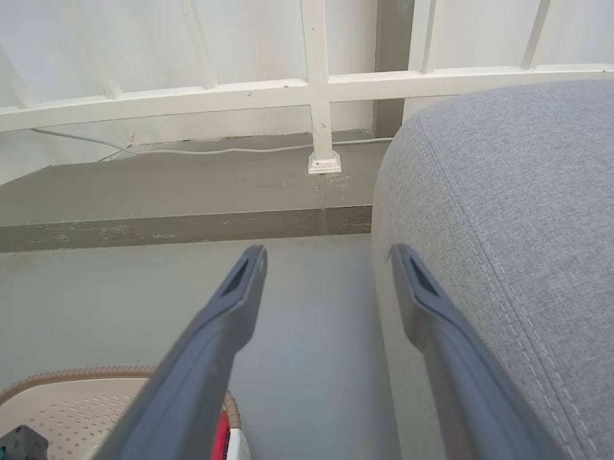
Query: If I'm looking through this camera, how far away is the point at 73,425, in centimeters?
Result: Around 36.3 centimeters
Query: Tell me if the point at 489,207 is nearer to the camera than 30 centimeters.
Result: Yes
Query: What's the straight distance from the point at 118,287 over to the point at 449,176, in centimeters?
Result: Around 59.7 centimeters
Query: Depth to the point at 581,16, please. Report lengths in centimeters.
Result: Around 61.6 centimeters
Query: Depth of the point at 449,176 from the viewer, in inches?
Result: Around 8.9 inches
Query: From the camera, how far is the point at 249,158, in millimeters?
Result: Around 743 millimeters
